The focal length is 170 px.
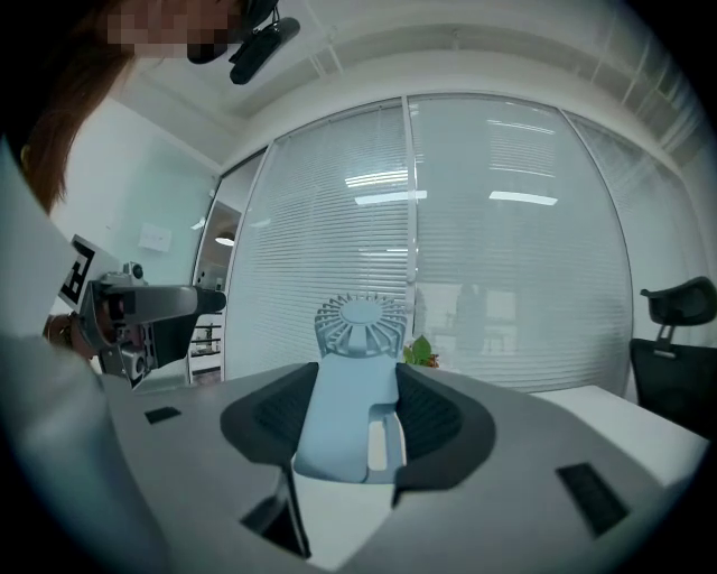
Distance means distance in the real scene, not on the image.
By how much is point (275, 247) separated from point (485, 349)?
102.7 centimetres

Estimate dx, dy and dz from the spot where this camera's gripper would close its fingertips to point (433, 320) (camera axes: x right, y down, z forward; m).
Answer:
(0.246, 0.067, 0.416)

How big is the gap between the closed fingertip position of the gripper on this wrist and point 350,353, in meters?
0.012

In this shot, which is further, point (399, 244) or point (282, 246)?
point (282, 246)

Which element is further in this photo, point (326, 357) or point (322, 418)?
point (326, 357)

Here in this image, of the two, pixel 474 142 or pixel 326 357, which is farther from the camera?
pixel 474 142

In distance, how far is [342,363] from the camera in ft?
0.318

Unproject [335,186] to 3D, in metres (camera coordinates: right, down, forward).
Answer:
(-0.124, -0.484, 0.769)

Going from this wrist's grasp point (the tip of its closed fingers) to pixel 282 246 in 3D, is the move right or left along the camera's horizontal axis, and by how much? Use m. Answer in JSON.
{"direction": "left", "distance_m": 0.393}

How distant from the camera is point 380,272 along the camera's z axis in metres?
0.619

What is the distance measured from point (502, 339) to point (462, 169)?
0.664 metres

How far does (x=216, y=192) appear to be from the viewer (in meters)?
1.388

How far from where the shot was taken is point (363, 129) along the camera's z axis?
31.24 inches

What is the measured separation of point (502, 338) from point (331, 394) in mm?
605

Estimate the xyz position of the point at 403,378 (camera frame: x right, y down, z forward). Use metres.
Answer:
(0.025, 0.053, 0.086)

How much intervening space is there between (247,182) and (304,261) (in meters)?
1.370

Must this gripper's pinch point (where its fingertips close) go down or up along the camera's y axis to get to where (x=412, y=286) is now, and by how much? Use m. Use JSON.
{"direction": "up", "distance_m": 0.044}

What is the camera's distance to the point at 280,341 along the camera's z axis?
0.722 meters

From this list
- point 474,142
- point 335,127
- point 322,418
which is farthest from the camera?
point 335,127

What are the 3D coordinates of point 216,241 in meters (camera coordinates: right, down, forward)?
(-1.674, -0.490, 1.584)

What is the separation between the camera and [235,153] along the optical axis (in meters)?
1.348

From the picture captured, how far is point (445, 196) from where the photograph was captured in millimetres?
567

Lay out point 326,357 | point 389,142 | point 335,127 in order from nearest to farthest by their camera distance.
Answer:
point 326,357 < point 389,142 < point 335,127

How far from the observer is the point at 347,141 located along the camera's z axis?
31.92 inches

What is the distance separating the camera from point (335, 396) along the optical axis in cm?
8.2

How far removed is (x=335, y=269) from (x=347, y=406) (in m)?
0.629

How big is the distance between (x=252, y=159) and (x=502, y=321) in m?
2.116
